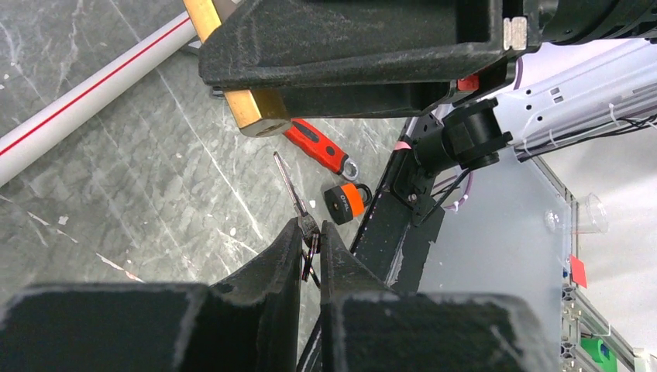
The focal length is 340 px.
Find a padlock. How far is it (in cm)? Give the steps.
Pixel: (345, 201)
Edge pixels: (343, 185), (355, 216)
Size in pixels = sqrt((355 - 343)^2 + (216 - 185)^2) = 33 px
True size: about 4.1 cm
Depth = focal length * true size / size in pixels = 340 * 4.1 / 33 = 42.2 cm
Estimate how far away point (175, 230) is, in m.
0.317
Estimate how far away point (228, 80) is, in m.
0.097
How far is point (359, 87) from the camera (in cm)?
15.7
